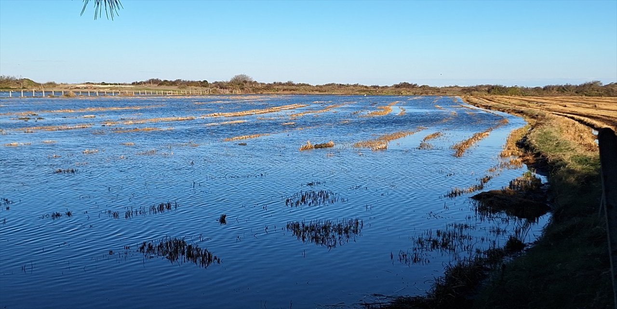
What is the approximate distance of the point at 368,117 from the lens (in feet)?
198

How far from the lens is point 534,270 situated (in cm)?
931

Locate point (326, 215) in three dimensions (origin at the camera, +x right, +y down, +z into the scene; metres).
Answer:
(0.50, 1.68, 15.14)

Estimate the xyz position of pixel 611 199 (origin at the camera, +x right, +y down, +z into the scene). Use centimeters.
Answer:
(193, 28, 348)

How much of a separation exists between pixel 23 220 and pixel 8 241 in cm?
193

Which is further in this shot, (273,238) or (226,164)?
(226,164)

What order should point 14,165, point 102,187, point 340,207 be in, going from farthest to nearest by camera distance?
point 14,165
point 102,187
point 340,207

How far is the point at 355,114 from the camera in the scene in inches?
2616

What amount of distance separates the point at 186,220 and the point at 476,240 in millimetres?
7250

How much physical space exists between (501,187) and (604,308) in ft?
39.7

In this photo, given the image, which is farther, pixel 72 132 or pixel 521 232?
pixel 72 132

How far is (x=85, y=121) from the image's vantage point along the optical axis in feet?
165

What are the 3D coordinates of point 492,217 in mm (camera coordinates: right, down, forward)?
(4998, 1705, 14797)

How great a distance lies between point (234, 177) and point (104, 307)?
12.4 meters

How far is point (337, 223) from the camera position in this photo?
14.2 m

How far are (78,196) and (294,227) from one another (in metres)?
7.85

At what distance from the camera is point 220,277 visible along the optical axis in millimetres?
10164

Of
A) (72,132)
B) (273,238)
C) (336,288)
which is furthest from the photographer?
(72,132)

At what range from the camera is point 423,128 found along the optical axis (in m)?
45.5

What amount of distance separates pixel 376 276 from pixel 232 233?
166 inches

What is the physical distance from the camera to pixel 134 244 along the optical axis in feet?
40.2

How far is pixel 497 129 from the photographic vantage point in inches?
1737

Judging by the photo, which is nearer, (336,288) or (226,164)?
(336,288)
